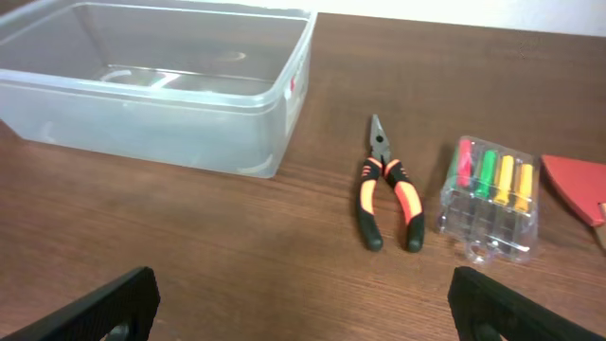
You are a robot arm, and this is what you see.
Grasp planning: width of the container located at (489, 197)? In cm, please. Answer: 7.8
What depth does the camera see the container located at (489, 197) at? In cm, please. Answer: 25.6
